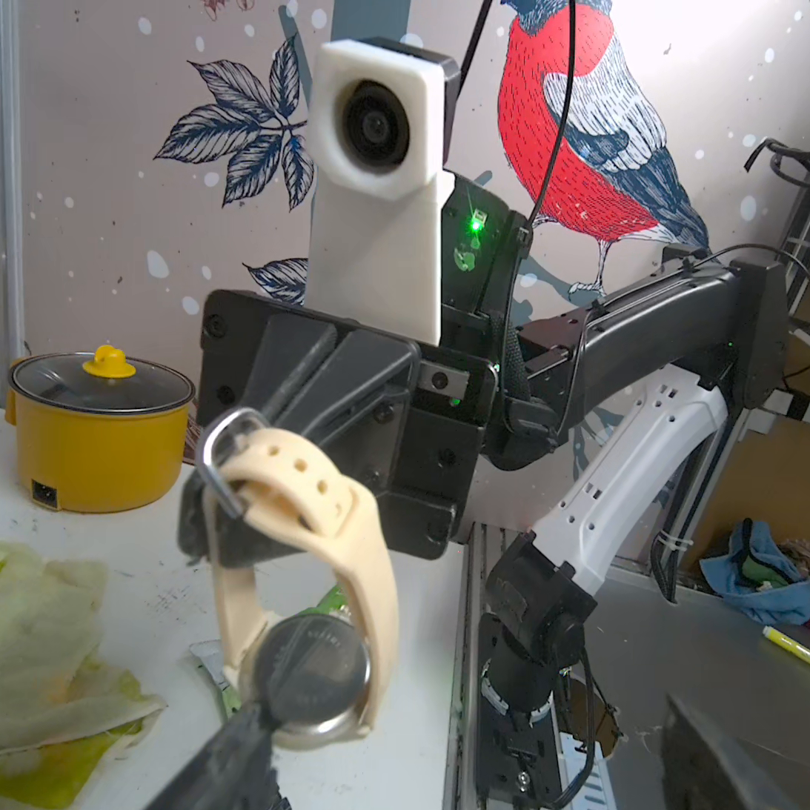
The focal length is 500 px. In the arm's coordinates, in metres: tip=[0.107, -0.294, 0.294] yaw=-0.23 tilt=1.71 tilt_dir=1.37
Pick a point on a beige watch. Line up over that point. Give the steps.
Beige watch: pixel (276, 483)
Going straight down, the gripper lands: below the picture
Offset right in the picture ≈ -0.044 m
Offset up in the picture ≈ 0.010 m
Picture right, in the arm's axes = (cos(yaw), sin(yaw)) = (cos(-0.23), sin(-0.23)) = (0.974, -0.228)
Picture up, in the arm's axes = (-sin(yaw), cos(yaw)) = (0.228, 0.974)
Move = offset right × picture right + offset up × picture up = -0.044 × (0.974, -0.228) + 0.010 × (0.228, 0.974) = (-0.041, 0.020) m
Goal = tip + move = (0.107, -0.294) + (-0.041, 0.020) = (0.066, -0.274) m
Distance to move = √((-0.041)² + 0.020²) = 0.046 m
Lined up already (within 0.02 m)? 0.046 ≥ 0.02, so no
